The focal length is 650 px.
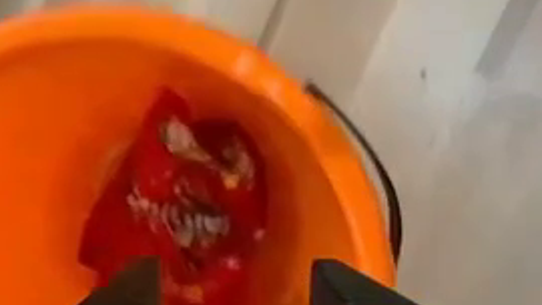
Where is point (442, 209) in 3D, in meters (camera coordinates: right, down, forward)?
(0.078, 0.027, 0.316)

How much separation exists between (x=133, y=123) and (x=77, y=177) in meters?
0.036

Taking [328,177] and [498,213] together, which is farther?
[498,213]

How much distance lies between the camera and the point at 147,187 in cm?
27.2

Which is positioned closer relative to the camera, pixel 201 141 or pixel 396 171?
pixel 201 141

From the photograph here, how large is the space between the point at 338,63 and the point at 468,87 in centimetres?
5.9

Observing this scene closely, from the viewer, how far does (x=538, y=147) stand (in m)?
0.312

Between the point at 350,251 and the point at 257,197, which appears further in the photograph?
the point at 257,197

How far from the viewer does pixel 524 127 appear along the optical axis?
311 millimetres

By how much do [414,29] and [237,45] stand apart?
0.153 m

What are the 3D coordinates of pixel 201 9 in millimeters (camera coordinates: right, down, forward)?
(-33, -67, 306)

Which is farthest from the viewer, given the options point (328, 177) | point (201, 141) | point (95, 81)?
point (201, 141)

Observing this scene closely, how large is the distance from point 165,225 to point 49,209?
0.177ft

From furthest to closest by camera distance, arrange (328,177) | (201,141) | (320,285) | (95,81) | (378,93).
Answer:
1. (378,93)
2. (201,141)
3. (95,81)
4. (328,177)
5. (320,285)

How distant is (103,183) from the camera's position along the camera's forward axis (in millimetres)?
292

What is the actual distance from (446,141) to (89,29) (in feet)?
0.625

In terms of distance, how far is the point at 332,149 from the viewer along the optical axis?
0.176 m

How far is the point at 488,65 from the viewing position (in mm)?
308

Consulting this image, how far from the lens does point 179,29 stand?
0.175m

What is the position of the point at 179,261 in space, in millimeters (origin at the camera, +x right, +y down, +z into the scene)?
(-40, 47, 277)

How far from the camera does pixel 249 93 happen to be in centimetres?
17.3

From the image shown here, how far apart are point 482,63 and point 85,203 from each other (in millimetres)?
191

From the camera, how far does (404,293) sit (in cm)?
32.2
